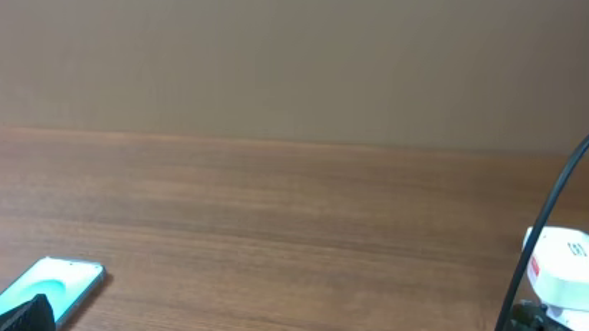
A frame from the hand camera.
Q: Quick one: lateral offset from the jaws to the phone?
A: 184 mm to the left
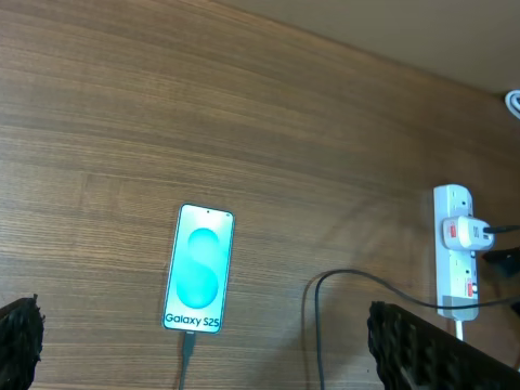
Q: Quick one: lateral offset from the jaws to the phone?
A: 13 mm to the left
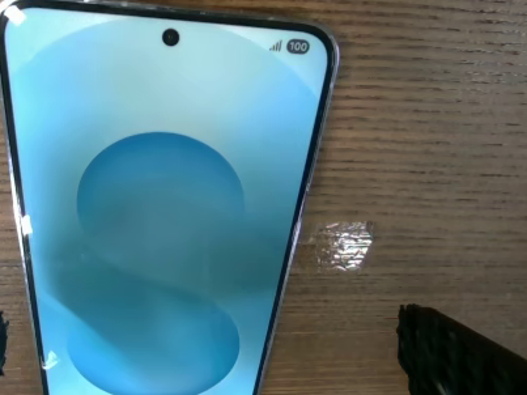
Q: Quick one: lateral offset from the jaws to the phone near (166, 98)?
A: 9 mm to the left
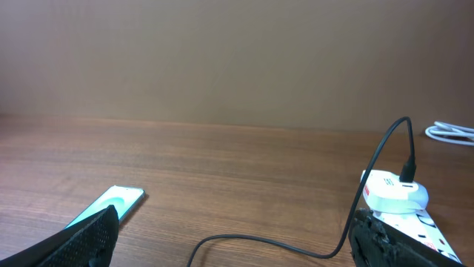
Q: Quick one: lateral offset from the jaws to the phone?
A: 183 mm to the left
